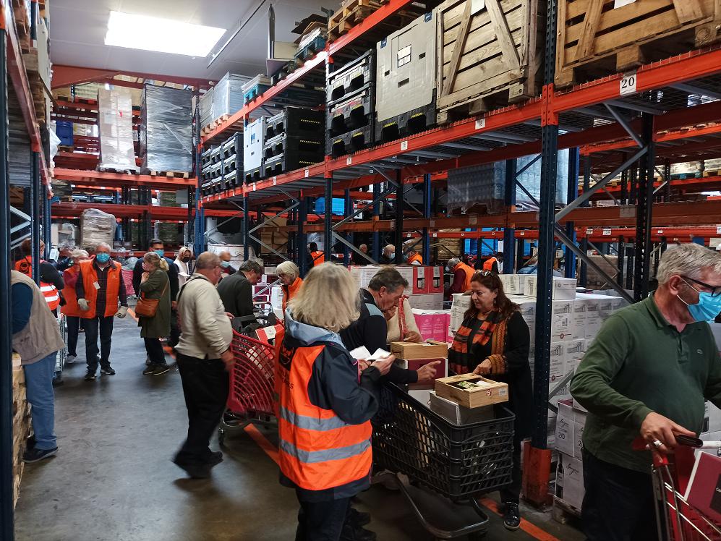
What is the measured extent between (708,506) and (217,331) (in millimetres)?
3425

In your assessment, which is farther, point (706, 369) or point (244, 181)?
point (244, 181)

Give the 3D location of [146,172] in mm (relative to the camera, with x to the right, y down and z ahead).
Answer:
(-5706, -2611, 13074)

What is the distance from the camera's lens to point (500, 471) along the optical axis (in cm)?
298

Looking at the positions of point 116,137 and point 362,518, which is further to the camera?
point 116,137

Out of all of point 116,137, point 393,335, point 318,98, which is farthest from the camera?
point 116,137

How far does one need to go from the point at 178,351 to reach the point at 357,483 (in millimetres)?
2397

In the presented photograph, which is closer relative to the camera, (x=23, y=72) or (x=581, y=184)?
(x=23, y=72)

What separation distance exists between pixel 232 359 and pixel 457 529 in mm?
2254

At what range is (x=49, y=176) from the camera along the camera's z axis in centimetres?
891

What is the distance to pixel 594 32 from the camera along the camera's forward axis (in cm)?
316

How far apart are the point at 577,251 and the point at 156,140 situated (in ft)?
39.2

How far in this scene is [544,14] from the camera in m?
3.71

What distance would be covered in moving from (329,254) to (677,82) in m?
4.75

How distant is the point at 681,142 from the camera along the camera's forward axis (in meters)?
5.19

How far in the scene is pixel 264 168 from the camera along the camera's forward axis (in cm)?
883

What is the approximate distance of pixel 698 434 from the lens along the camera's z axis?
7.12ft

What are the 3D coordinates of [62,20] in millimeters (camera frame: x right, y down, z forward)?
(-6965, -5839, 11464)

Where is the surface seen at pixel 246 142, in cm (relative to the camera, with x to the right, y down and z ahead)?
(-225, -253, 974)

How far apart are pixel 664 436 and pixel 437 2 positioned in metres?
5.48

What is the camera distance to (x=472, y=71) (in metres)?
4.11

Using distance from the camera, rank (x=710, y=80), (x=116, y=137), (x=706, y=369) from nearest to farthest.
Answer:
(x=706, y=369) < (x=710, y=80) < (x=116, y=137)

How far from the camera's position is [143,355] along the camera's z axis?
868cm
